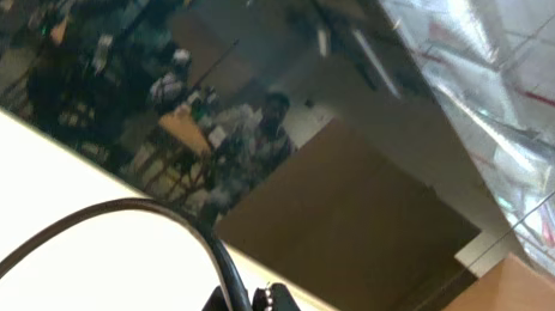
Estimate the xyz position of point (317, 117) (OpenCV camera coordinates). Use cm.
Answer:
(6.5, -6.3, 66.1)

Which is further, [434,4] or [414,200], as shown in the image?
[434,4]

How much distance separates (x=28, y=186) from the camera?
0.443 m

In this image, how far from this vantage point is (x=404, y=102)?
716 mm

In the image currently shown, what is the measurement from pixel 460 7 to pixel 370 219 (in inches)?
70.99

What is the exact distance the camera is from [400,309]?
99.6 centimetres

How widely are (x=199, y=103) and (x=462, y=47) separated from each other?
2.157 meters

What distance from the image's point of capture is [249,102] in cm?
60.4

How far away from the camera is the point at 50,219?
470 mm

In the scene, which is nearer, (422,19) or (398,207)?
(398,207)

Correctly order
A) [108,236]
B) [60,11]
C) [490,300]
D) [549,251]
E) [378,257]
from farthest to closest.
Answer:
[549,251], [490,300], [378,257], [108,236], [60,11]

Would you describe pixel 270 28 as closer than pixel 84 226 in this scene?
No

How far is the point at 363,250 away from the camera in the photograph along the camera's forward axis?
844 millimetres

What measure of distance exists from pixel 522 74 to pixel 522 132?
40.8cm

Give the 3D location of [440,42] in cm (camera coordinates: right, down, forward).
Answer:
(95.6, -66.7, 237.5)

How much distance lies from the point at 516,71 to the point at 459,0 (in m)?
0.503

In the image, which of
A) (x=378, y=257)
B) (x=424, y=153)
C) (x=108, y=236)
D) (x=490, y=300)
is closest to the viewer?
(x=108, y=236)

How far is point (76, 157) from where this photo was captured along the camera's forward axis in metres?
0.470

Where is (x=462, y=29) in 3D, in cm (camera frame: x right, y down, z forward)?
(101.6, -69.8, 223.4)

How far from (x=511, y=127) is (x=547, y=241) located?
1.099 meters

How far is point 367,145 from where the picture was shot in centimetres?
72.5

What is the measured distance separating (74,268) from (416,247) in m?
0.721

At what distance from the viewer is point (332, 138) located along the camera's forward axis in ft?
2.261
